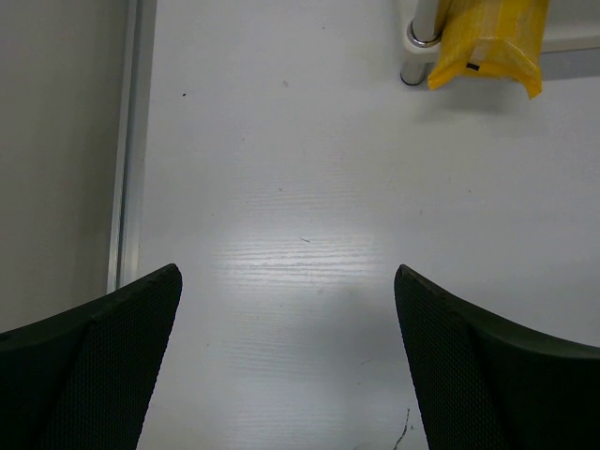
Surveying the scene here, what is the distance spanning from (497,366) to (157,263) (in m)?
0.363

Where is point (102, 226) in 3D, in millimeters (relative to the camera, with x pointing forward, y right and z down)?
(417, -225, -2)

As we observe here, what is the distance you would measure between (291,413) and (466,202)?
0.260 meters

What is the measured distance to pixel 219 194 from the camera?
384 mm

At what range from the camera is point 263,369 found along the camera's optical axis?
35.2 cm

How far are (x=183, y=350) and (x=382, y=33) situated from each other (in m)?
0.387

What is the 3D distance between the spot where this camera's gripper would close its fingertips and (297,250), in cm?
21.6

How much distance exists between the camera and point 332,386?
0.342m

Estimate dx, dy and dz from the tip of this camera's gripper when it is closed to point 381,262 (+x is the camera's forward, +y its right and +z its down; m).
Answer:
(0.204, 0.084, 0.016)

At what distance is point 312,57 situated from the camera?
0.394 meters

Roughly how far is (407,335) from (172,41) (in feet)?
1.395

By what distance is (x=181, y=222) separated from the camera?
0.384 m

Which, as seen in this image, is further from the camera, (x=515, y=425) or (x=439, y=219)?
(x=439, y=219)

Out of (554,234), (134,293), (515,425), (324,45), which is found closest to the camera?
(515,425)

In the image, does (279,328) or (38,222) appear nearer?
(279,328)

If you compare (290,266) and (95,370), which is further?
(290,266)

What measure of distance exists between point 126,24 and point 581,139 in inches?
20.49

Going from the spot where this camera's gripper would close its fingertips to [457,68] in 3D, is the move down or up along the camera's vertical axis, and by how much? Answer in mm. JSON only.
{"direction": "up", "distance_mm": 143}

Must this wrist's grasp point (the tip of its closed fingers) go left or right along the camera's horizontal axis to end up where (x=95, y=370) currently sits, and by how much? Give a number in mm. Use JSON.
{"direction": "left", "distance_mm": 43}

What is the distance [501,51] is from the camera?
0.871 feet

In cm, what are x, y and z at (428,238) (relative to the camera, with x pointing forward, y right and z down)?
(35.1, 12.3, 1.0)

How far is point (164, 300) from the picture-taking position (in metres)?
0.131

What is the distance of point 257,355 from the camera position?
35.4 centimetres

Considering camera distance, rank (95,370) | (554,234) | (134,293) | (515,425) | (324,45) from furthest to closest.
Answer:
(324,45), (554,234), (134,293), (95,370), (515,425)

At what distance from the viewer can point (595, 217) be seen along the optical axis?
13.20 inches

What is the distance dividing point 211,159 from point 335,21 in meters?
0.202

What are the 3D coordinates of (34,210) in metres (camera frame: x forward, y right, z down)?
(0.403, -0.294, -0.020)
